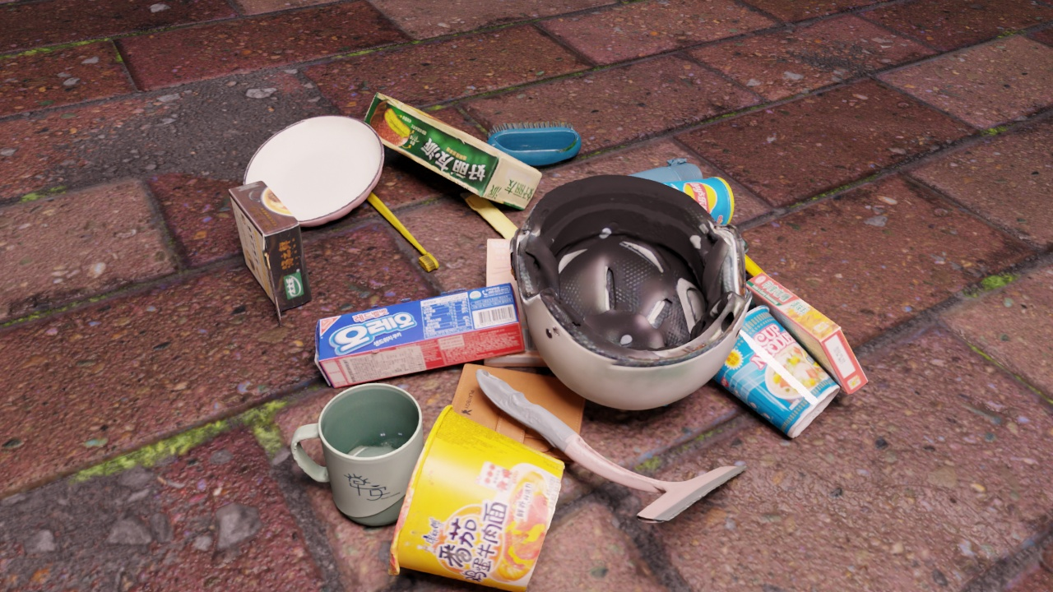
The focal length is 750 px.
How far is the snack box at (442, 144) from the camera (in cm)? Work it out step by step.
Edges: (369, 108), (533, 195)
True size across the view ≈ 25.6 cm
Size in the image = sqrt((533 - 369)^2 + (195 - 108)^2) = 186 px
Distance = focal length * true size / size in the image = 750 * 25.6 / 186 = 103.2 cm
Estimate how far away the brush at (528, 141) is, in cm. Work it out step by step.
Edges: (488, 143), (581, 139)
True size across the view ≈ 13.8 cm
Size in the image = sqrt((581 - 488)^2 + (143 - 139)^2) = 93 px
Distance = focal length * true size / size in the image = 750 * 13.8 / 93 = 111.3 cm
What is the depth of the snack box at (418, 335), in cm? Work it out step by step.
Edges: (314, 358), (519, 319)
True size across the view ≈ 21.6 cm
Size in the image = sqrt((519 - 314)^2 + (358 - 319)^2) = 209 px
Distance = focal length * true size / size in the image = 750 * 21.6 / 209 = 77.5 cm
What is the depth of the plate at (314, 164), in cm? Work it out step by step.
Edges: (245, 171), (382, 170)
True size across the view ≈ 18.4 cm
Size in the image = sqrt((382 - 245)^2 + (171 - 170)^2) = 137 px
Distance = focal length * true size / size in the image = 750 * 18.4 / 137 = 100.7 cm
